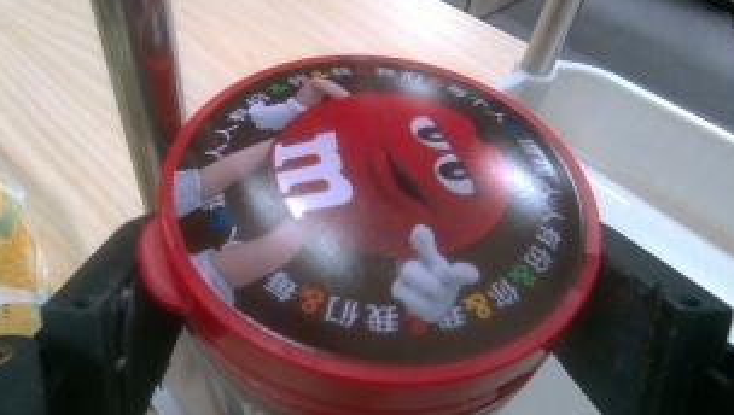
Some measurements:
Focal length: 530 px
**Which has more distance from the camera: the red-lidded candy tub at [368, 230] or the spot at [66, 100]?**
The spot at [66, 100], by depth.

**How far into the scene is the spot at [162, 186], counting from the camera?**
Roughly 74 millimetres.

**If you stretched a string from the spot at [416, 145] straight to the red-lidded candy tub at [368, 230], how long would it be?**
Just about 19 millimetres.

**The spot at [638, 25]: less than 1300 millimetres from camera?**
nope

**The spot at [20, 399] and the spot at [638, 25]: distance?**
About 2272 millimetres, straight-line.

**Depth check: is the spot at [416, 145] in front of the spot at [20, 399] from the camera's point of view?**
nope

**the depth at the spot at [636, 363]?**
It's roughly 77 millimetres from the lens.

